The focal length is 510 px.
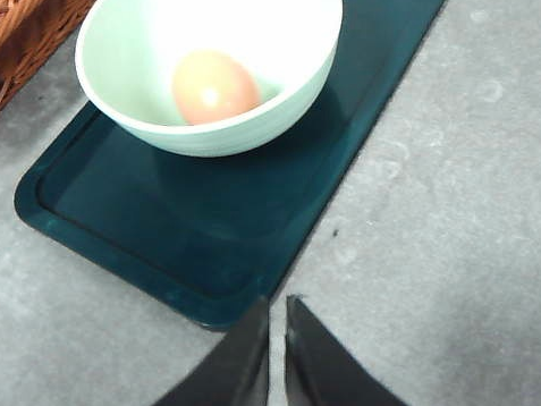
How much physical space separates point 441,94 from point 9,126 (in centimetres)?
26.2

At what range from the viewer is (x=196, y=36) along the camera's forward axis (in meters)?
0.30

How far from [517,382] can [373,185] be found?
0.11 m

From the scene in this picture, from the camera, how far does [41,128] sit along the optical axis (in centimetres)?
32.0

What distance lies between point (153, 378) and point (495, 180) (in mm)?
188

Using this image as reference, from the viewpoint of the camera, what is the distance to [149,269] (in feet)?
0.84

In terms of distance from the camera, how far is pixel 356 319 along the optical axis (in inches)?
9.20

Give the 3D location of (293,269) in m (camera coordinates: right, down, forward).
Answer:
(0.011, 0.032, 0.250)

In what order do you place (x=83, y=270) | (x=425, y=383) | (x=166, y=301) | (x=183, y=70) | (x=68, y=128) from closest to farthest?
(x=425, y=383) → (x=166, y=301) → (x=83, y=270) → (x=183, y=70) → (x=68, y=128)

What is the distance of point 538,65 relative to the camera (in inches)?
10.95

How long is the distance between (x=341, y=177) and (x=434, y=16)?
0.12m

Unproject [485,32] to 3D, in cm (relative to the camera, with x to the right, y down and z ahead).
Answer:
(12.5, -9.9, 29.5)

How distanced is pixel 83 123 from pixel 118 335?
0.13 metres

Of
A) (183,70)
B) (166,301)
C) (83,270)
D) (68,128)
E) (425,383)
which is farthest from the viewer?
(68,128)

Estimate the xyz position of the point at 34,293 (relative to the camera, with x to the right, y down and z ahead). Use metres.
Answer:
(-0.121, 0.046, 0.268)

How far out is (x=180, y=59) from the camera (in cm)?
29.7

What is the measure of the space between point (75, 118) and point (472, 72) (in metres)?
0.23

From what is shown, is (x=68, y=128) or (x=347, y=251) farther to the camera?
(x=68, y=128)

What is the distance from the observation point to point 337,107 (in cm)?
28.5

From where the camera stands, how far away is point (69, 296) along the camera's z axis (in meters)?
0.26

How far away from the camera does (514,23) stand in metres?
0.29

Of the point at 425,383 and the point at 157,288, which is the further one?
the point at 157,288
